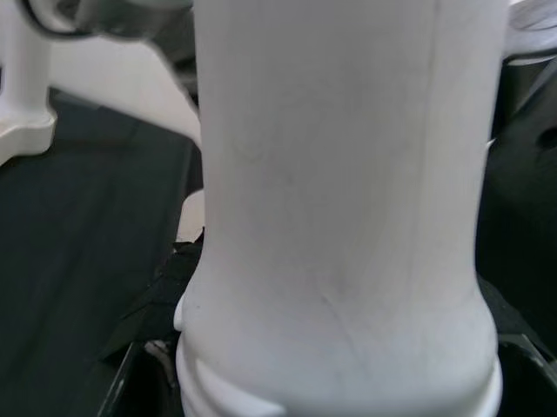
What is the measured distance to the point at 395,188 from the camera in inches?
2.25

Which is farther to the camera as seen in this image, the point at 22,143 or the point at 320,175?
the point at 22,143

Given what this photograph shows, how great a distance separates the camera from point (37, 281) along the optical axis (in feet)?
0.87

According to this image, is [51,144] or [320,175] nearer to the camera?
[320,175]

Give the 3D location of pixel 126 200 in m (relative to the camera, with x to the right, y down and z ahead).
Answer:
(-0.172, -0.009, 0.392)

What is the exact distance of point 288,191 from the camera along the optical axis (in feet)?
0.19

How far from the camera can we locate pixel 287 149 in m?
0.06

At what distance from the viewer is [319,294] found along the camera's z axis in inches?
2.36

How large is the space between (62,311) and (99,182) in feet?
0.62

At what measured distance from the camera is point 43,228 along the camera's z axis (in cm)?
31.2

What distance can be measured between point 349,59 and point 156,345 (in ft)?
0.18

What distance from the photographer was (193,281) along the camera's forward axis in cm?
6.8

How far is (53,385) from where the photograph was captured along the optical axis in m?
0.21

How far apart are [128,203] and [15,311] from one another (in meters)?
0.17

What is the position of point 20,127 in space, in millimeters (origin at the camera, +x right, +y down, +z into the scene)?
(-276, -86, 372)

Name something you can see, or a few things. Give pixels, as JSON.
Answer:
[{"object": "leg", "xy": [345, 260]}]

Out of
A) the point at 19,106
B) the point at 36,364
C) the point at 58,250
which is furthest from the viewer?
the point at 19,106
